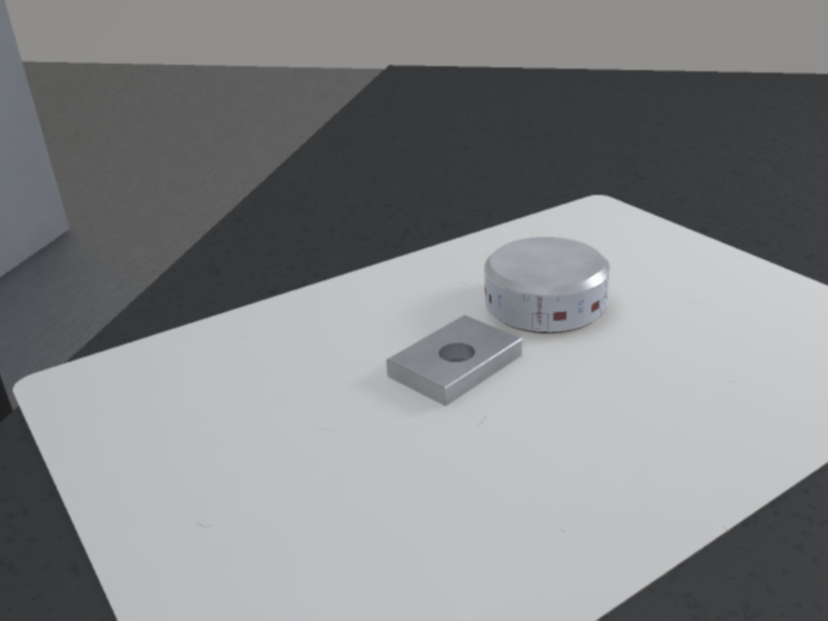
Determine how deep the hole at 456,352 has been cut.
1 centimeter.

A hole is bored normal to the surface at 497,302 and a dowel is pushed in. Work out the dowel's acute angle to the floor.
0°.

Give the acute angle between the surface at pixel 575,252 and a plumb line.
90°.

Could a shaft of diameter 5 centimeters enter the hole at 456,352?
No.

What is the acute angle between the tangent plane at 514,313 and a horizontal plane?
90°.

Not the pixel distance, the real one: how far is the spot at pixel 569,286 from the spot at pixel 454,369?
10 centimeters.

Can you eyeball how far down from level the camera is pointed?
29°.

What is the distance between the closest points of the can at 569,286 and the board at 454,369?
2 centimeters.

